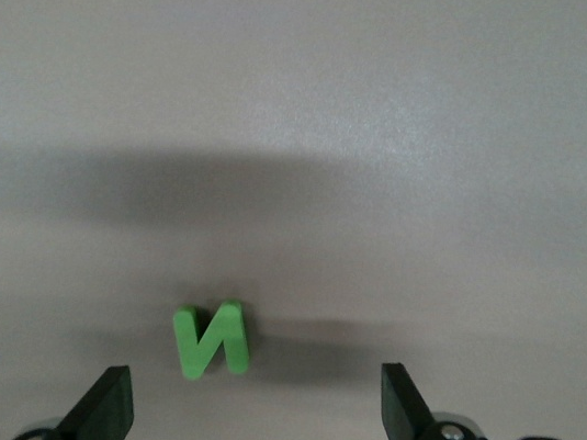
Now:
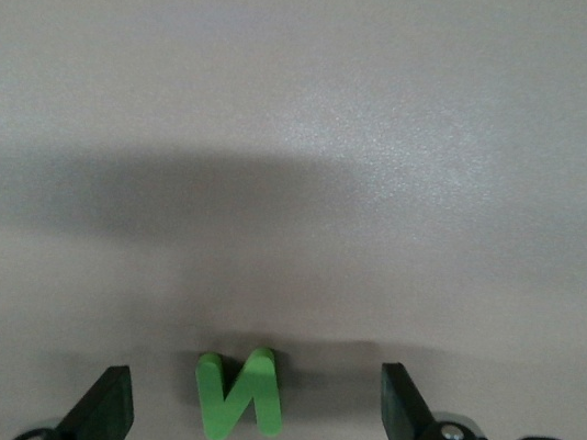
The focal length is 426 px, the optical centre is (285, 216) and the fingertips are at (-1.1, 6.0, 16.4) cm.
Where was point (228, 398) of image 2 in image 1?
[201, 342]
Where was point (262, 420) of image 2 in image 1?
[231, 359]
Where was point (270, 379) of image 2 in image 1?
[237, 324]
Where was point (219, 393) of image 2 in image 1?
[194, 337]
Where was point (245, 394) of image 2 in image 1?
[216, 337]
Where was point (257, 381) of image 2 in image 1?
[226, 326]
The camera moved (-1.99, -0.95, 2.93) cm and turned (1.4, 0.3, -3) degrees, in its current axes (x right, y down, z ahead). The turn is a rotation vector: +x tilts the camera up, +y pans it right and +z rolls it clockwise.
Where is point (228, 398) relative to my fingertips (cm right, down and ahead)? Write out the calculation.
Match in image 1: (201, 342)
Lens distortion: small
With the camera's turn undone = (201, 342) rotated by (-1.4, -0.3, 3) degrees = (191, 349)
Shift in y = 349 - 398 = -49 px
Pixels from centre = 349 - 216 = 133 px
Depth = (focal length · move down - pixels from centre · move ahead) / shift = (426 · (-0.95) - 133 · 2.93) / (-49) = (-404.7 - 389.69) / (-49) = -794.39 / (-49) = 16.2 cm
Right of the camera = (x - centre x) · depth / focal length = (228 - 285) · 16.2 / 426 = -2.2 cm
Down from the camera = (y - centre y) · depth / focal length = (398 - 216) · 16.2 / 426 = 6.9 cm
From the fingertips = (right, down, depth) - fingertips = (-2.2, 6.9, 16.2) - (-1.1, 6.0, 16.4) = (-1.1, 0.9, -0.2) cm
Between the fingers? yes
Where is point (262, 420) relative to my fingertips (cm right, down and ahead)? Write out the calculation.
Match in image 1: (231, 359)
Lens distortion: small
With the camera's turn undone = (231, 359) rotated by (-1.4, -0.3, 3) degrees = (221, 368)
Shift in y = 368 - 420 = -52 px
Pixels from centre = 368 - 216 = 152 px
Depth = (focal length · move down - pixels from centre · move ahead) / shift = (426 · (-0.95) - 152 · 2.93) / (-52) = (-404.7 - 445.36) / (-52) = -850.06 / (-52) = 16.3 cm
Right of the camera = (x - centre x) · depth / focal length = (262 - 285) · 16.3 / 426 = -0.9 cm
Down from the camera = (y - centre y) · depth / focal length = (420 - 216) · 16.3 / 426 = 7.8 cm
From the fingertips = (right, down, depth) - fingertips = (-0.9, 7.8, 16.3) - (-1.1, 6.0, 16.4) = (0.2, 1.8, -0.1) cm
Between the fingers? no
